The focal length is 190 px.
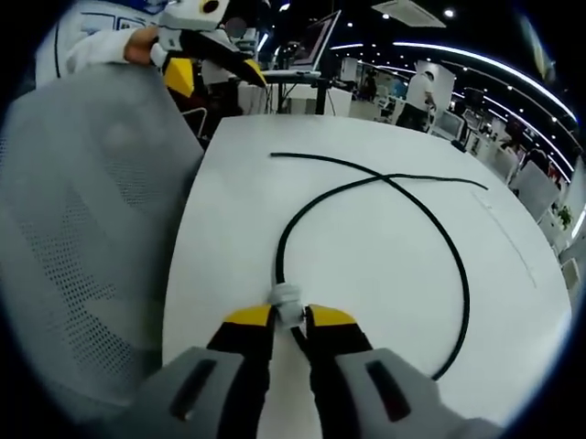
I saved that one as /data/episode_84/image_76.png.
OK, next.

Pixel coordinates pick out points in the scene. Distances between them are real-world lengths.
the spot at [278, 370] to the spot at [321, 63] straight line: 78 cm
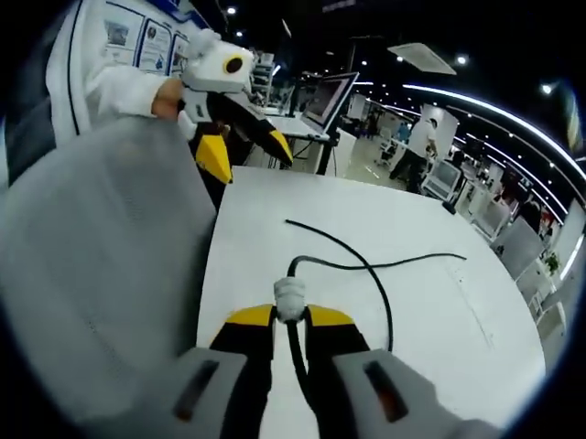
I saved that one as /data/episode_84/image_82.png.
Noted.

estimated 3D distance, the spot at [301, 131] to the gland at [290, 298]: 56 cm
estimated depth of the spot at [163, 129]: 24 cm
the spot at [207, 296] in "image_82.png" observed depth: 24 cm
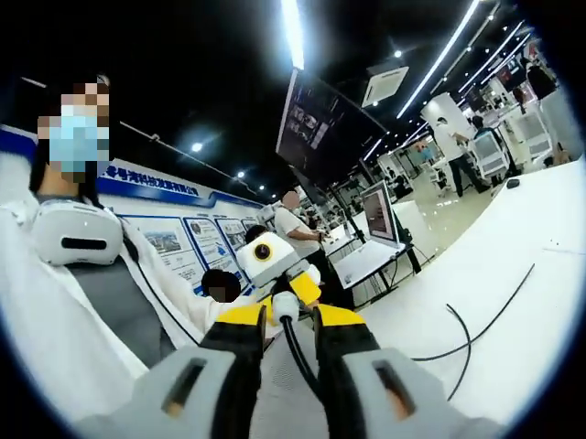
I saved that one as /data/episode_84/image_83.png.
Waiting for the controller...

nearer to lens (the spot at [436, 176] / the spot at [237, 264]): the spot at [237, 264]
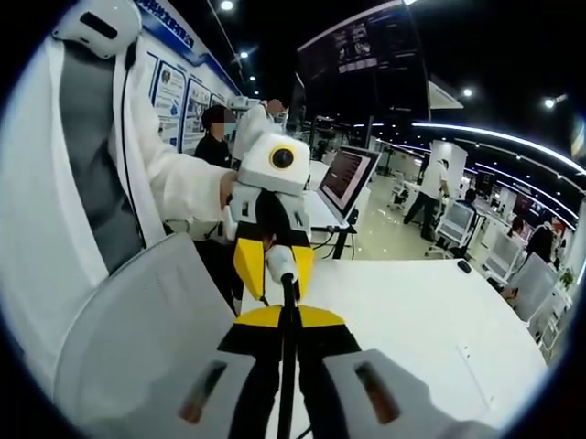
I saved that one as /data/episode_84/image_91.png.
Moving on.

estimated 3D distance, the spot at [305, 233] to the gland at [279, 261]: 6 cm
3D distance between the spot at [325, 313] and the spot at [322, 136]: 515 cm
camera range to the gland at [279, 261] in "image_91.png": 14 cm
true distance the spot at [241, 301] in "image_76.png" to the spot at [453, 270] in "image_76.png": 22 cm
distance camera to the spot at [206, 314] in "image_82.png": 22 cm
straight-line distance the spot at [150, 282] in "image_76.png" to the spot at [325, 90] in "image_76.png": 77 cm
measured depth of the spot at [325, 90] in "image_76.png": 60 cm
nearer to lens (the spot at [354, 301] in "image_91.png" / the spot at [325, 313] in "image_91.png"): the spot at [325, 313] in "image_91.png"
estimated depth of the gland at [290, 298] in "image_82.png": 12 cm
